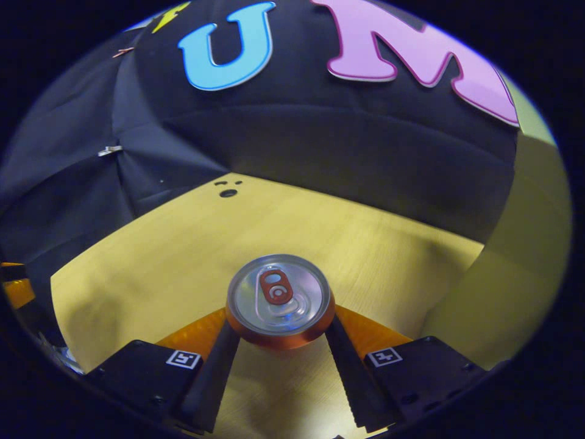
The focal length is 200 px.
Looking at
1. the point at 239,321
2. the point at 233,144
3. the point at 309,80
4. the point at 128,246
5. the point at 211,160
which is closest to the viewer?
the point at 239,321

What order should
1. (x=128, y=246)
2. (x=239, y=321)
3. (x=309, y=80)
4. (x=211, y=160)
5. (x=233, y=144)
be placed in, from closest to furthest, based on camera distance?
1. (x=239, y=321)
2. (x=309, y=80)
3. (x=128, y=246)
4. (x=233, y=144)
5. (x=211, y=160)

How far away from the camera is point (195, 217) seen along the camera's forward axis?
0.450m

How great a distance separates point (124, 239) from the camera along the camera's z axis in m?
0.372

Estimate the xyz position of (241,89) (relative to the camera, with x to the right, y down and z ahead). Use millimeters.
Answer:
(-111, -341, 348)

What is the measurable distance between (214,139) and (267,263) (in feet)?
1.893

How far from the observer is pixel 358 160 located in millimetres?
374

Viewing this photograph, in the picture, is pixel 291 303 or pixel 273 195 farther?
pixel 273 195

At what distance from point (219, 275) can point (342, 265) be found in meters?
0.203

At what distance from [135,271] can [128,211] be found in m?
0.534

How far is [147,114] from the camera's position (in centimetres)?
43.2

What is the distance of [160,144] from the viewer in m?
0.557

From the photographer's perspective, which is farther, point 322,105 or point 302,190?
point 302,190

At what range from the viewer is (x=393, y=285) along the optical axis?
262 mm

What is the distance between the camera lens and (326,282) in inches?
3.86

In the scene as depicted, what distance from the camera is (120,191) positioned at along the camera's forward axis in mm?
565

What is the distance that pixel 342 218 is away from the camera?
0.423m

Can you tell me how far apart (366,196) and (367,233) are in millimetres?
111

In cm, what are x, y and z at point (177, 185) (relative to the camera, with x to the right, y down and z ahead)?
(-46.8, -16.5, 69.4)

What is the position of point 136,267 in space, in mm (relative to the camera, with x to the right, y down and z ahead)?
(-315, 108, 295)

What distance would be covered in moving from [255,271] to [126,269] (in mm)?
381

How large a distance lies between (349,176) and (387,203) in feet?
0.364

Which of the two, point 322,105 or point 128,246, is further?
point 128,246
